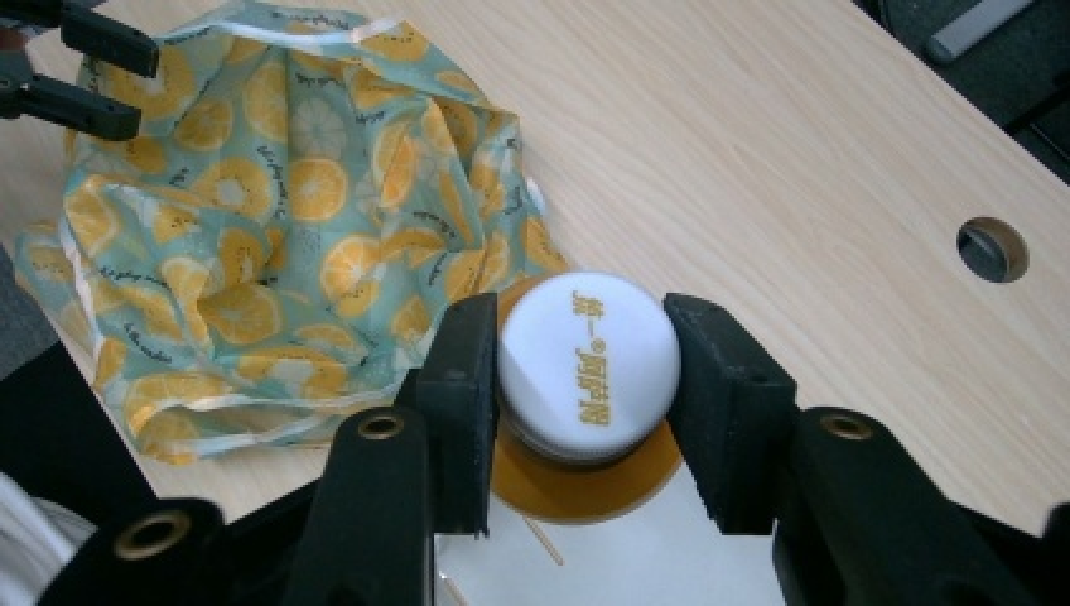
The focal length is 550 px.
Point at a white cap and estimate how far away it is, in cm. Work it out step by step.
Location: (589, 349)
Opposite edges: (589, 273), (589, 460)
Size in pixels = 460 - 273 = 187 px
Physical size ~ 3.1 cm
Depth = focal length * physical size / size in pixels = 550 * 3.1 / 187 = 9.1 cm
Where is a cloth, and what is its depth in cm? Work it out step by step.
Location: (273, 236)
Opposite edges: (81, 342), (462, 72)
Size in pixels = sqrt((462 - 81)**2 + (342 - 72)**2) = 467 px
Physical size ~ 26.6 cm
Depth = focal length * physical size / size in pixels = 550 * 26.6 / 467 = 31.3 cm
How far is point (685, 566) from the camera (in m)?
0.311
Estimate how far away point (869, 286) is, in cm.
36.5
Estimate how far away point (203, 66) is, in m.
0.320
